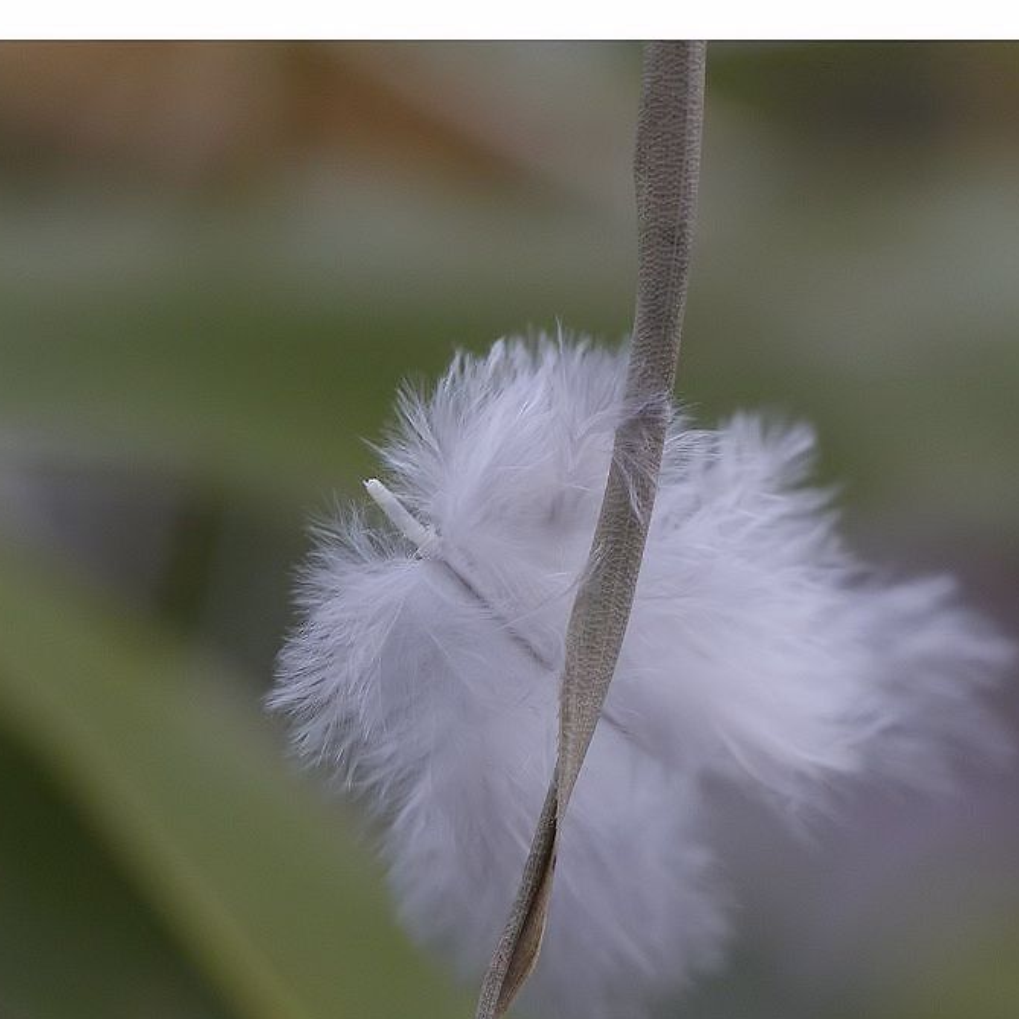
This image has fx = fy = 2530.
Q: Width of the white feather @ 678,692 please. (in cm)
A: 3.9cm
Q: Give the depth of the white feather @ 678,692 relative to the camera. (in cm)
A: 14.2cm
